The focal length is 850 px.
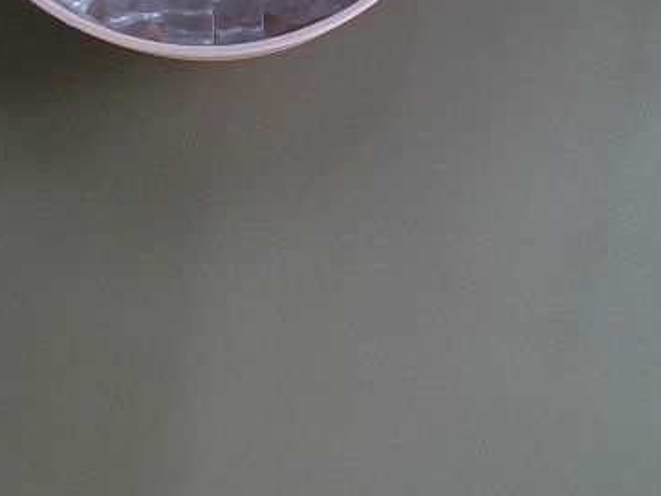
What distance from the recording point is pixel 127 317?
1.235 ft

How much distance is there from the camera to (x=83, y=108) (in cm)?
37.6

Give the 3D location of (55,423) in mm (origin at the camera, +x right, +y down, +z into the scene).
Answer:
(-124, 79, 373)

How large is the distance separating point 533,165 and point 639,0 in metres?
0.090

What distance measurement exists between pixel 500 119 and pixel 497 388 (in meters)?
0.122

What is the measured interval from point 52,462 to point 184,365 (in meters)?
0.074

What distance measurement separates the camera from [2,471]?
1.215 ft

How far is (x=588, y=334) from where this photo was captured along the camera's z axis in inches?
15.53

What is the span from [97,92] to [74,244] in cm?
7.0

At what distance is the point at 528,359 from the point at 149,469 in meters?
0.178

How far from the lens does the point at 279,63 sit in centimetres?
38.5

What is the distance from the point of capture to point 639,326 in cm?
39.7

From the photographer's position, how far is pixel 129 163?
1.239 feet

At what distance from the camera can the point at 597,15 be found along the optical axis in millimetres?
397

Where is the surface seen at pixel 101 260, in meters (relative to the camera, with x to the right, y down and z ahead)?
(-0.103, 0.006, 0.376)

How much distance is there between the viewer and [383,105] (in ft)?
1.273

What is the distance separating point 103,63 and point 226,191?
0.265 feet

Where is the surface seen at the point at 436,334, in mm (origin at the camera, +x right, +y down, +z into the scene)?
(48, 39, 388)
